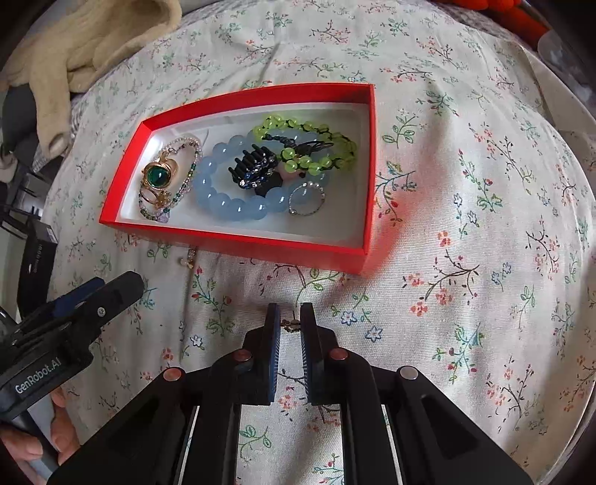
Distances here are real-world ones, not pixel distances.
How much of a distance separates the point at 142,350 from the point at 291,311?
0.446 ft

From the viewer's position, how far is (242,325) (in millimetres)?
139

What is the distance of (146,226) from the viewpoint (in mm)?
109

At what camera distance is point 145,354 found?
151mm

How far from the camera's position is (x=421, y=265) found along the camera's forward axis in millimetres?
122

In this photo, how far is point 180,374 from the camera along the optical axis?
65 millimetres

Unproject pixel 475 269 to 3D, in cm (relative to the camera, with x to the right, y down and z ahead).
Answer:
(12.1, 1.1, 11.6)

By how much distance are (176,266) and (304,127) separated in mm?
138

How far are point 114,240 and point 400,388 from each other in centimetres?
25.7

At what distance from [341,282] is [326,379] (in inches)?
2.73

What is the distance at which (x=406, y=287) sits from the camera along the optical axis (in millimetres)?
122

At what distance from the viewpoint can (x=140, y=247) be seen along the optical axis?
177 mm

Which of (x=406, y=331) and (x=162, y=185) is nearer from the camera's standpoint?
(x=406, y=331)

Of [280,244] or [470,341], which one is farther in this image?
[470,341]

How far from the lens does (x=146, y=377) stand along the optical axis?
144mm

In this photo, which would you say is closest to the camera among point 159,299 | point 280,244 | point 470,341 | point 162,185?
point 280,244

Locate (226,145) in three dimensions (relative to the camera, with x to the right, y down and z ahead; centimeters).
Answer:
(-4.0, -6.5, 12.4)

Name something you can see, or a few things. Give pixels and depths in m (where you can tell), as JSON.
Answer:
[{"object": "blue bead bracelet", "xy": [231, 202]}, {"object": "star charm", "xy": [189, 259], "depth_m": 0.165}, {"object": "small gold earring", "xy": [290, 325], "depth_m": 0.133}, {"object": "green-stone gold ring", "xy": [158, 175]}, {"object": "cream cloth", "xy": [85, 47]}, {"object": "silver ring", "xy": [305, 202]}]
